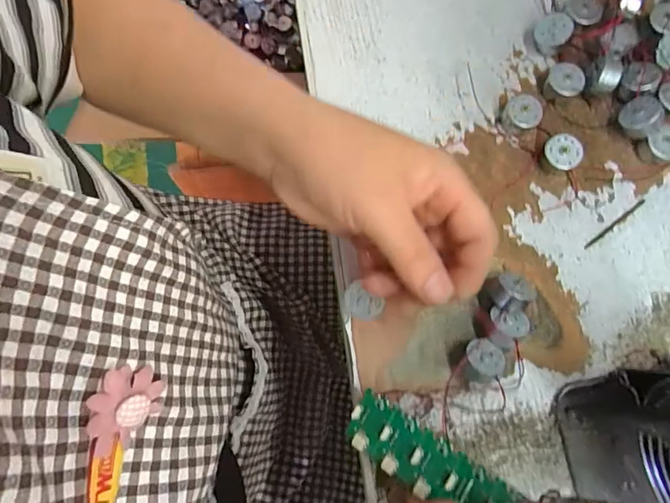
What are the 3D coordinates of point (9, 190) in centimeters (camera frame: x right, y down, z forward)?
(-11.7, -2.2, 15.9)

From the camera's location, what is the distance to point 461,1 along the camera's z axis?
32.3cm

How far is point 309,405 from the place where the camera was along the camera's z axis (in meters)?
0.456

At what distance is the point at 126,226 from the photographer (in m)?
0.198

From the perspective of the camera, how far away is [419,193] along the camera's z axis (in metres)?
0.207

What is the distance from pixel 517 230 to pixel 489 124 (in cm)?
7.5

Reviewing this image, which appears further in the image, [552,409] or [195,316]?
[552,409]

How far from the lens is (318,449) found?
449 mm

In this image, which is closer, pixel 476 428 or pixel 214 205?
pixel 476 428

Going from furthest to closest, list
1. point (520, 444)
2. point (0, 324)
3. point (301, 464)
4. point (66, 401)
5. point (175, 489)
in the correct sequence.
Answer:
point (301, 464)
point (520, 444)
point (175, 489)
point (66, 401)
point (0, 324)

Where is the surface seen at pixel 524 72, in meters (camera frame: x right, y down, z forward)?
(0.132, -0.124, 0.309)

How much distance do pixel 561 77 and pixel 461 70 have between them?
66 mm

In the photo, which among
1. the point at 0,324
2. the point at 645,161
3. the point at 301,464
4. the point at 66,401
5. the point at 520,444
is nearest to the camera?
the point at 0,324

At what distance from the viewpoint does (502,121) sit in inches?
11.83

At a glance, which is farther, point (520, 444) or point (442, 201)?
point (520, 444)

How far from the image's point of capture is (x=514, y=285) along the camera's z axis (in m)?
0.263

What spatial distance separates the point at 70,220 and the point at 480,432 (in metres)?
0.240

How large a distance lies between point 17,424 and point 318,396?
32.5 centimetres

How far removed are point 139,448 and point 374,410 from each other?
0.119 metres

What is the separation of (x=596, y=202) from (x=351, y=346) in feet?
0.606

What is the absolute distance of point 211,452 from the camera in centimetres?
23.6

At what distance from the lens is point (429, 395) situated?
0.267m

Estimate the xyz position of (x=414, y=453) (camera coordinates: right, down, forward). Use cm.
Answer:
(4.1, 10.3, 22.6)
